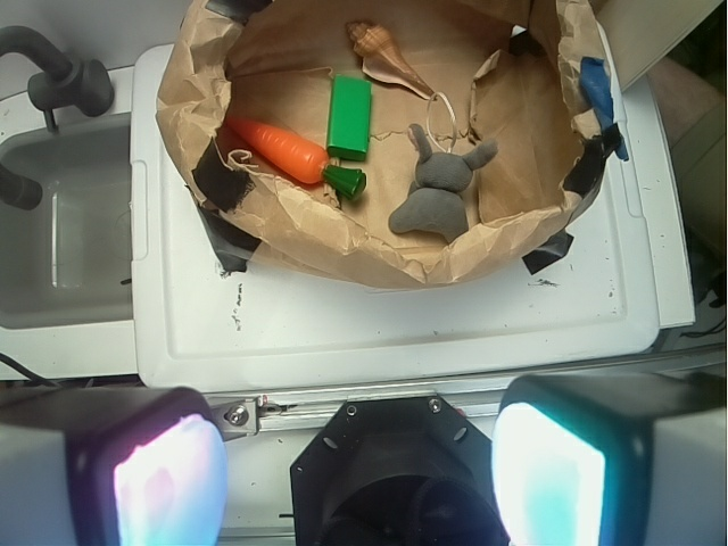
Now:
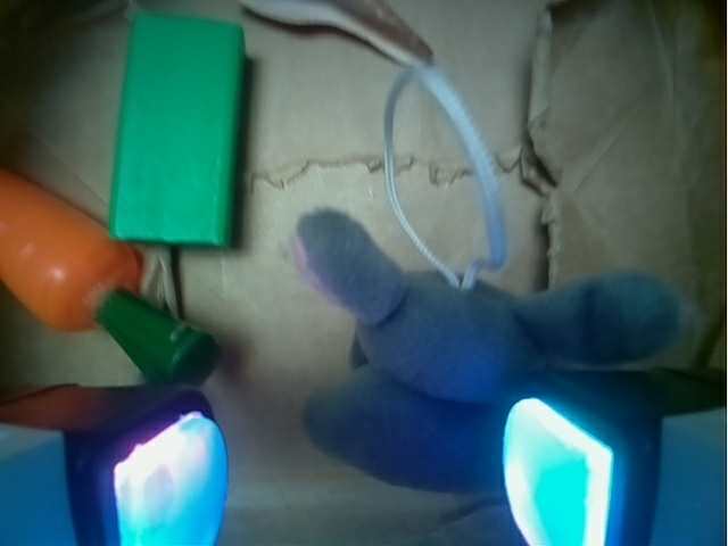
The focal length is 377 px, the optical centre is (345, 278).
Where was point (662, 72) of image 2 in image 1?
[523, 102]
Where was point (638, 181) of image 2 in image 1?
[513, 142]
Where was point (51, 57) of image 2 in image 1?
[282, 85]
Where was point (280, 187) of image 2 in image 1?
[380, 140]
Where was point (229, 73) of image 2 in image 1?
[367, 97]
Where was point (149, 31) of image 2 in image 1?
[340, 80]
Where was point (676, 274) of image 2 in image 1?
[530, 176]
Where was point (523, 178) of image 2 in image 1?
[469, 138]
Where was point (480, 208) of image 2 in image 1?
[453, 150]
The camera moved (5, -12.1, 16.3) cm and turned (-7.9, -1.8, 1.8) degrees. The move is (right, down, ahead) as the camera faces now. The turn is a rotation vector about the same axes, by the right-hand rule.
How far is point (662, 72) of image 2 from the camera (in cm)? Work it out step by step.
Match in image 1: (523, 102)
Lens distortion: too large to triangulate
Estimated depth: about 10.0 cm
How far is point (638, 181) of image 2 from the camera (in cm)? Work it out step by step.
Match in image 1: (513, 142)
Lens distortion: too large to triangulate
Estimated depth: about 10.3 cm
